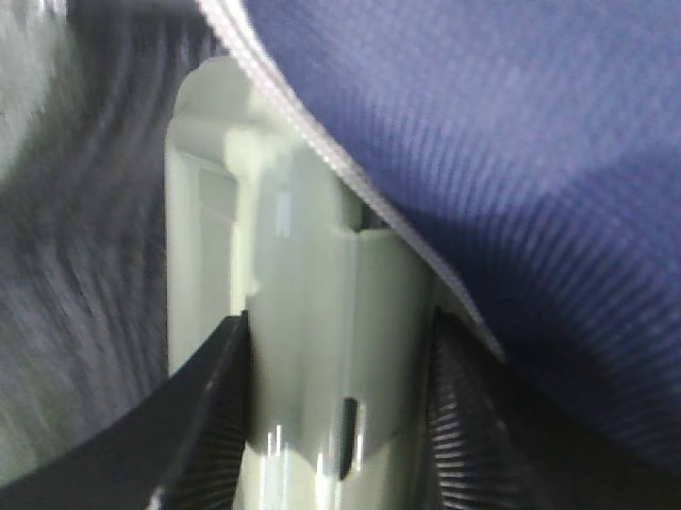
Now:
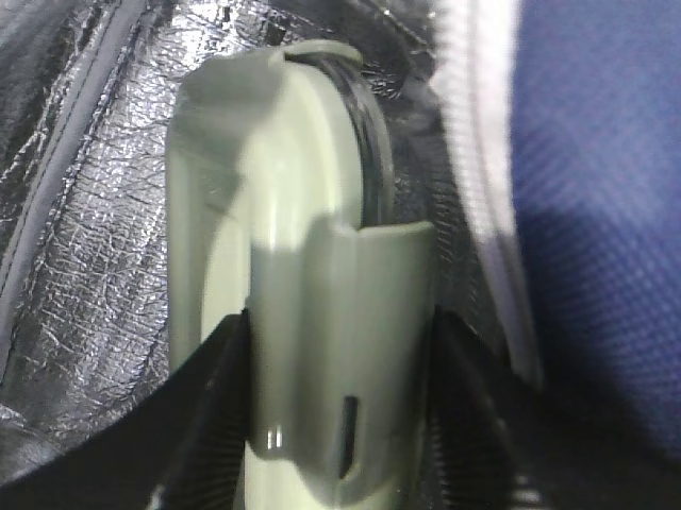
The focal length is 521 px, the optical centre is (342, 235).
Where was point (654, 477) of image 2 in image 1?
on the gripper
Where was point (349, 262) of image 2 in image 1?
moved
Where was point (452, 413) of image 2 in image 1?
on the gripper
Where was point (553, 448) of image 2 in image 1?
on the gripper
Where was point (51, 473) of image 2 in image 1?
on the gripper
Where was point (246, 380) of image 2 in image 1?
on the gripper
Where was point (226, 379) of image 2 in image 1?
on the gripper
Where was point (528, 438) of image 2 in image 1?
on the gripper
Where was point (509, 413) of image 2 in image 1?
on the gripper
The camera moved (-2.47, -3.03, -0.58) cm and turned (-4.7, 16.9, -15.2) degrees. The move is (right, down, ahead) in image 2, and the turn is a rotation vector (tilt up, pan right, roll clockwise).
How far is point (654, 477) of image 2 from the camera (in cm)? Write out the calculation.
In image 1: it moves with the camera, so can't triangulate
Depth ≈ 6.1 cm
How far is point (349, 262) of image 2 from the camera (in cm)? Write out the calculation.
In image 1: it moved, so can't triangulate
Depth ≈ 9.6 cm
